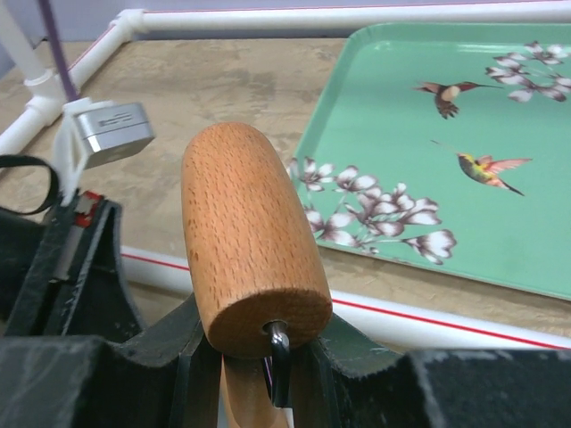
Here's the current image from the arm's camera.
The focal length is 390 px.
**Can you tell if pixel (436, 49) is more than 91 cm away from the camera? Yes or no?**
No.

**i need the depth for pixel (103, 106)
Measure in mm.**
It's roughly 209 mm from the lens.

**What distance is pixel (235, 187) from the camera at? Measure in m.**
Close to 0.090 m.

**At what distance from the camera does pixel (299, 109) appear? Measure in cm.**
40.5 cm or so.

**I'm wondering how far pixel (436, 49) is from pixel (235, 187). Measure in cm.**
It comes to 41.4 cm.

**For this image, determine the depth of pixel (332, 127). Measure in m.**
The depth is 0.374 m.

